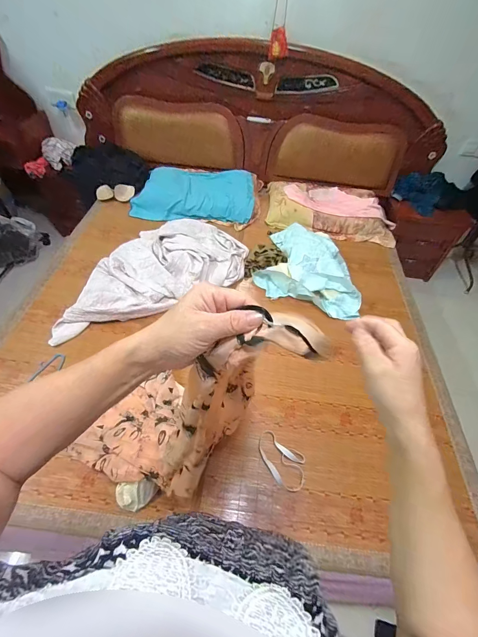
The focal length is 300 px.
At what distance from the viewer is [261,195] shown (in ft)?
6.406

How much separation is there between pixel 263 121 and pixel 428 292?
62.43 inches

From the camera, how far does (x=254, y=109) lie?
71.01 inches

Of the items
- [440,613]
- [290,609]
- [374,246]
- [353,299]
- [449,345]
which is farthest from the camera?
[449,345]

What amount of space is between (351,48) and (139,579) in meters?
2.292

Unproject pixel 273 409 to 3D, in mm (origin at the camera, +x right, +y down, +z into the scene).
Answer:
(127, 333, 1082)

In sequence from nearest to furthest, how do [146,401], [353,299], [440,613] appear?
[440,613]
[146,401]
[353,299]

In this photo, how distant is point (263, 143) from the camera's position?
191.7cm

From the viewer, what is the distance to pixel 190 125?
192.7 centimetres

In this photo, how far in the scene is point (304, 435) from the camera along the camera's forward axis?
102.1 centimetres

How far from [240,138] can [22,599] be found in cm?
218.3

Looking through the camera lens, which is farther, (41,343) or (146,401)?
(41,343)

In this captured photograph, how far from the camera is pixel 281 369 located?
1.190 meters

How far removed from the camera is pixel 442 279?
212.7 cm

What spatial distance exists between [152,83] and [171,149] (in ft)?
1.124

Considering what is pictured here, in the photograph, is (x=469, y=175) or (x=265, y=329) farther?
(x=469, y=175)

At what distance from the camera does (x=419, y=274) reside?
6.907 ft

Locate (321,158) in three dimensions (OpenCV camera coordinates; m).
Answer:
(0.529, -1.026, 1.964)

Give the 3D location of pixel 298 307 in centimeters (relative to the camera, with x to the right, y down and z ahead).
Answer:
(28.4, -5.2, 144.2)

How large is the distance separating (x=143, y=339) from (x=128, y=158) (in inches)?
84.13

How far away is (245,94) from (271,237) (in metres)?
0.859

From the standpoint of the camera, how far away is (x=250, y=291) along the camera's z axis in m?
1.474

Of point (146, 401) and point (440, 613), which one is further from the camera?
point (146, 401)
